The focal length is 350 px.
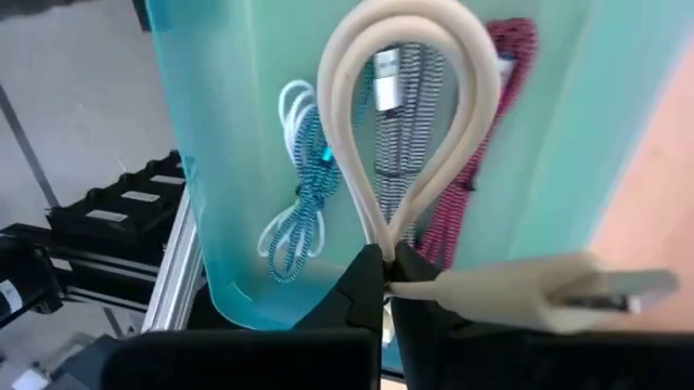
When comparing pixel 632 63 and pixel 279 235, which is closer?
pixel 632 63

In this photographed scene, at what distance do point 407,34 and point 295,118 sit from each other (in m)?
0.125

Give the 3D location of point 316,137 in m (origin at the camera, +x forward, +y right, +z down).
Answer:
(0.202, -0.019, -0.035)

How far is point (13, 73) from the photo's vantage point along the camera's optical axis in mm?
1309

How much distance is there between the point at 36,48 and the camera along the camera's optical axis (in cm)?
122.5

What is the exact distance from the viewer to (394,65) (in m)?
0.175

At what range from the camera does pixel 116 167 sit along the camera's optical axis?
142.0cm

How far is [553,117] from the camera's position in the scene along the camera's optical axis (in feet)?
0.573

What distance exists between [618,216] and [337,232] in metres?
0.163

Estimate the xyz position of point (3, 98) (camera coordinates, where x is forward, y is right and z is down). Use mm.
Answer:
(1393, -1381, -397)

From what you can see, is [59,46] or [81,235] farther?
[59,46]

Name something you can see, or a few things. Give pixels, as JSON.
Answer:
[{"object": "cream USB cable", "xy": [403, 113]}]

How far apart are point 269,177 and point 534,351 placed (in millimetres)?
214

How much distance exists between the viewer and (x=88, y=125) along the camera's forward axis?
1.345 m

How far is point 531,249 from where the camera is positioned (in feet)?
0.701

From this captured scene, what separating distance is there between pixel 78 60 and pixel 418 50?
1.473 meters

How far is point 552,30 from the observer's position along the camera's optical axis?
156 millimetres

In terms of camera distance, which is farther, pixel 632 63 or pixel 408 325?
pixel 632 63
